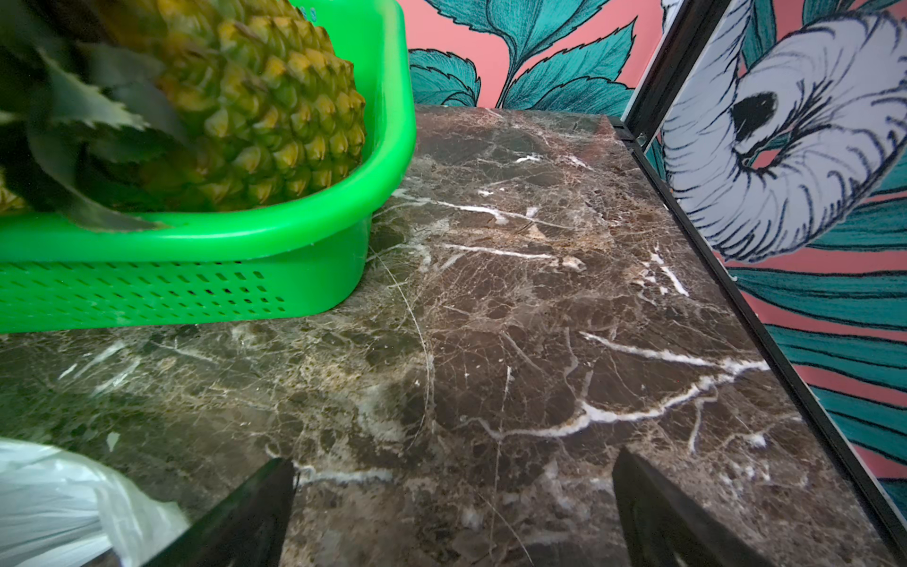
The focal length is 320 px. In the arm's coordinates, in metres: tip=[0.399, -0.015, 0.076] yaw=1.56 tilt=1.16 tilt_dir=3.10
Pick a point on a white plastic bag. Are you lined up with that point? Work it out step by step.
White plastic bag: at (73, 511)
Where the gripper would land if lowered vertically: (437, 506)
Offset right in the image ~ -0.132 m
Offset up in the image ~ -0.007 m
Image right, in the arm's axes = (cos(yaw), sin(yaw)) = (cos(1.56), sin(1.56)) = (0.011, 1.000)
Image up, in the arm's axes = (-sin(yaw), cos(yaw)) = (-1.000, 0.011)
Move = offset right * image right + offset up * image up = -0.132 * (0.011, 1.000) + (-0.007) * (-1.000, 0.011) = (0.006, -0.132) m
New position = tip + move = (0.399, -0.015) + (0.006, -0.132) = (0.405, -0.147) m
Length of the move = sqrt(0.006**2 + (-0.132)**2) = 0.132 m
Lined up (within 0.02 m)? 0.132 >= 0.02, so no
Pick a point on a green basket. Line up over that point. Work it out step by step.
Green basket: at (89, 280)
Where the gripper would land if lowered vertically: (437, 506)
Offset right in the image ~ -0.142 m
Offset up in the image ~ 0.057 m
Image right, in the arm's axes = (cos(yaw), sin(yaw)) = (cos(1.56), sin(1.56)) = (0.011, 1.000)
Image up, in the arm's axes = (-sin(yaw), cos(yaw)) = (-1.000, 0.011)
Move = offset right * image right + offset up * image up = -0.142 * (0.011, 1.000) + 0.057 * (-1.000, 0.011) = (-0.059, -0.141) m
New position = tip + move = (0.399, -0.015) + (-0.059, -0.141) = (0.340, -0.156) m
Length of the move = sqrt((-0.059)**2 + (-0.141)**2) = 0.153 m
Lined up before the move (within 0.02 m)? 0.153 >= 0.02, so no
